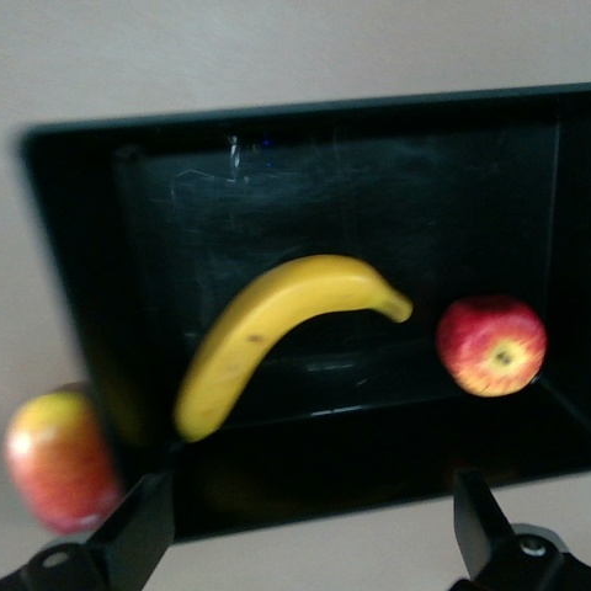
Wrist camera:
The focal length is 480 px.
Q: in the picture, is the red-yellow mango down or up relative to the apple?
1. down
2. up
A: 1
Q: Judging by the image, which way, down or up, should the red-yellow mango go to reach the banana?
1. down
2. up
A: 2
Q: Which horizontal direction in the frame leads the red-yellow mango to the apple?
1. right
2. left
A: 1
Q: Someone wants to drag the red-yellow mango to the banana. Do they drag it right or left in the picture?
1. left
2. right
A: 2
